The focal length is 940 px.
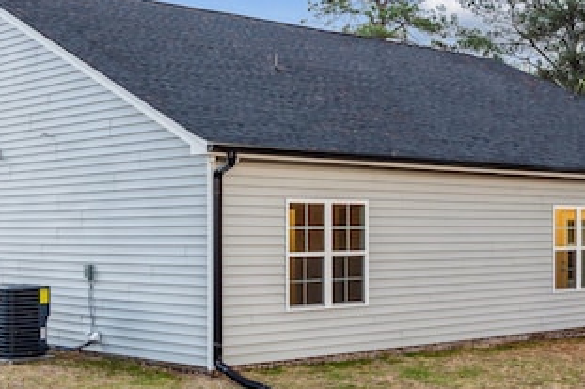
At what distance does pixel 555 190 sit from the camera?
1458 centimetres

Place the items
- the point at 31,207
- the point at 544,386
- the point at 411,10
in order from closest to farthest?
the point at 544,386 < the point at 31,207 < the point at 411,10

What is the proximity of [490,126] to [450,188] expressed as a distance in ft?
8.60

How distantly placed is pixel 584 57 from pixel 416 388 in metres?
24.3

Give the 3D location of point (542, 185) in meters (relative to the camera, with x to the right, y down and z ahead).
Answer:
(3.77, -0.13, 14.37)

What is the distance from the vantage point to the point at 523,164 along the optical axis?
44.7 feet

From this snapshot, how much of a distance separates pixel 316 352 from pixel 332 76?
5.22 metres

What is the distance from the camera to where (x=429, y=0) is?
34.0 meters

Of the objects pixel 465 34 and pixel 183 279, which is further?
pixel 465 34

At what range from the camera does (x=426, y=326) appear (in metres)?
12.6

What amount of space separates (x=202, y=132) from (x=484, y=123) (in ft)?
21.4

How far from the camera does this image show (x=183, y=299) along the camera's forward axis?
10613 mm

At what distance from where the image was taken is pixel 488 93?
17857 millimetres

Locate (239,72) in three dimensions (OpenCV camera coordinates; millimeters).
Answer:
(-757, -1740, 13437)

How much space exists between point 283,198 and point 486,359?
11.4 ft

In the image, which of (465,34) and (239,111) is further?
(465,34)

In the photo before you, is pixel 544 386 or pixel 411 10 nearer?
pixel 544 386

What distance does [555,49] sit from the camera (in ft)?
107

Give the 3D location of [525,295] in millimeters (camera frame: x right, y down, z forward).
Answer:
(3467, 1519, 14080)

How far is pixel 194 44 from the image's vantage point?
14217 mm

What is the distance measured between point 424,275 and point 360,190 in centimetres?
164

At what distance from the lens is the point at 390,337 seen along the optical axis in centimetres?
1218

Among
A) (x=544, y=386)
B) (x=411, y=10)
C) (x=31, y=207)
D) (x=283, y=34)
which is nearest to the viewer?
(x=544, y=386)
